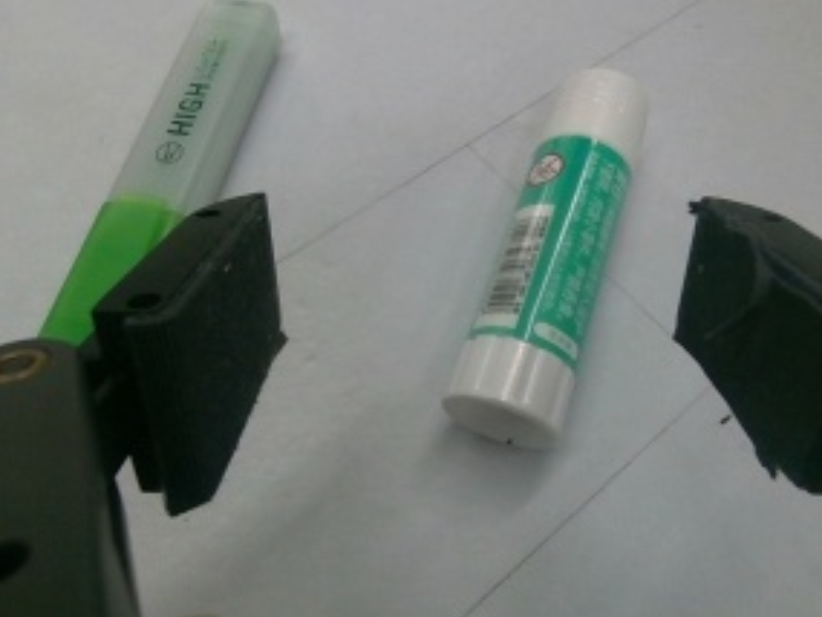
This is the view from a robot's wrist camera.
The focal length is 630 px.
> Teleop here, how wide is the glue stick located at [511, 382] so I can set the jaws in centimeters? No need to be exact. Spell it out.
two centimetres
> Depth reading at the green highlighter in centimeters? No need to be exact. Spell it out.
sixteen centimetres
